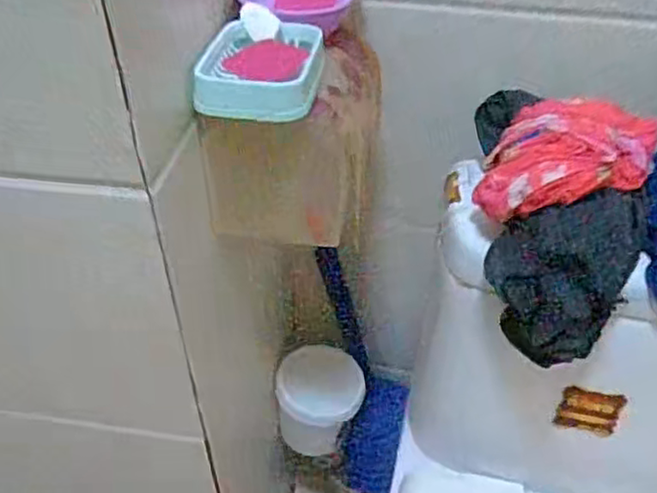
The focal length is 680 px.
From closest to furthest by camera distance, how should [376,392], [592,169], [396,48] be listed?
1. [592,169]
2. [396,48]
3. [376,392]

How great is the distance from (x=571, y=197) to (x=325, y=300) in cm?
45.8

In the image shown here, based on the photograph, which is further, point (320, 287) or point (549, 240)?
point (320, 287)

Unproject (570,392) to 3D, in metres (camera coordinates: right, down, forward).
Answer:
(0.248, 0.149, 0.695)

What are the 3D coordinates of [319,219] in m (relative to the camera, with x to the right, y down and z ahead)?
(-0.012, -0.038, 0.944)

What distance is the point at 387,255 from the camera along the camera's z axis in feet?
3.13

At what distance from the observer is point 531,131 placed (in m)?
0.60

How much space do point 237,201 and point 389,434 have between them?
1.334ft

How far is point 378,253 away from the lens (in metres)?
0.96

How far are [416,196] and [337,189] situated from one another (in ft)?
0.36

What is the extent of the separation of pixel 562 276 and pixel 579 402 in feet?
0.55

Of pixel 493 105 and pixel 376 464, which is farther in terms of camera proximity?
pixel 376 464

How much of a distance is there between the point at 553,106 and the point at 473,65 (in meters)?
0.28

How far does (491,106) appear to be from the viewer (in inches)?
27.80

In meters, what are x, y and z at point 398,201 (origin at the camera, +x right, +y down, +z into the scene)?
(0.097, -0.063, 0.940)

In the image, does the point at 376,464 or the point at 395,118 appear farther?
the point at 376,464

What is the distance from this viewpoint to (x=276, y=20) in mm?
578

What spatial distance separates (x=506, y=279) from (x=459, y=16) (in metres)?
0.39

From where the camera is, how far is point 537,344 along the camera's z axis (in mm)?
597

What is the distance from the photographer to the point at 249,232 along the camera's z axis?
3.041 ft

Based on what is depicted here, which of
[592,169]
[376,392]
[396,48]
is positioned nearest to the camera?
[592,169]

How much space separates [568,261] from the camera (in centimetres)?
60.8

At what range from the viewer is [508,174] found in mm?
596
